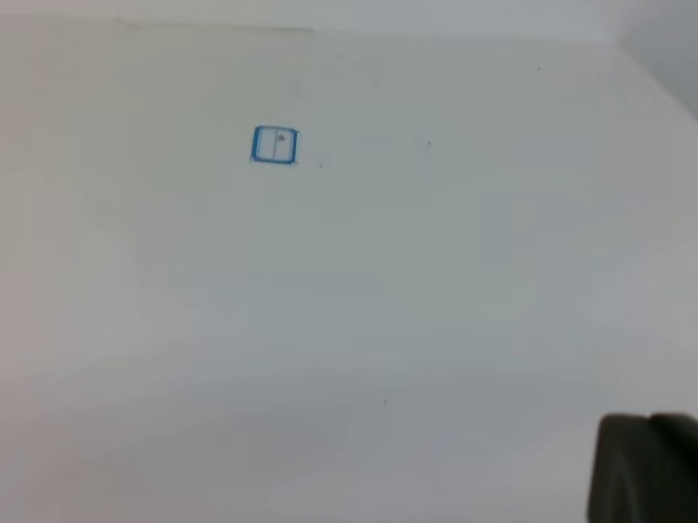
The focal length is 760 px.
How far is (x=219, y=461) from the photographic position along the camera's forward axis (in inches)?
10.88

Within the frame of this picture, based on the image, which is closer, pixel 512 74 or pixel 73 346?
pixel 73 346

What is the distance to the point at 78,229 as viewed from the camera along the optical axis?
14.18 inches

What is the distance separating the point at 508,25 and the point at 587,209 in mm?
225

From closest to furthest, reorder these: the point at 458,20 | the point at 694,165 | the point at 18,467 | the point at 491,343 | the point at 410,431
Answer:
the point at 18,467
the point at 410,431
the point at 491,343
the point at 694,165
the point at 458,20

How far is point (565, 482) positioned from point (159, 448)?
0.15 meters

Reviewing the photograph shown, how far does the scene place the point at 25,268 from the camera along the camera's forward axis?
33.4cm

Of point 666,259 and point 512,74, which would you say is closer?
point 666,259

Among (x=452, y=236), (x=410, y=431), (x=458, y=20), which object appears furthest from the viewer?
(x=458, y=20)

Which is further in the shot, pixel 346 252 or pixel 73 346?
pixel 346 252

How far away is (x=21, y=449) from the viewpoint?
267mm

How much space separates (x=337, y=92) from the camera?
19.90 inches

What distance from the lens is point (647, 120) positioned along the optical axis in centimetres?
54.8

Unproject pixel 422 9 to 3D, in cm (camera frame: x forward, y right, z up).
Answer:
(57.9, 5.5, 19.0)

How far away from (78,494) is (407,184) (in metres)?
0.25

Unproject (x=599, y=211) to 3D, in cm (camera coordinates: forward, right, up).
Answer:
(44.7, 14.6, 2.9)

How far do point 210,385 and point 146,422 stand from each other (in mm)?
30

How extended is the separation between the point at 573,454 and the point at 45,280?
23.4cm

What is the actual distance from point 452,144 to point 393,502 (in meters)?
0.27

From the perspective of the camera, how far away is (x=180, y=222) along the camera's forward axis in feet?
1.24

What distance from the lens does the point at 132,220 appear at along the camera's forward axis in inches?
14.64

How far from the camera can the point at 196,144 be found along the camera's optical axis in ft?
1.42

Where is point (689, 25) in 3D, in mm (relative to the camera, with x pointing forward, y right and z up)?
(643, 283, 196)
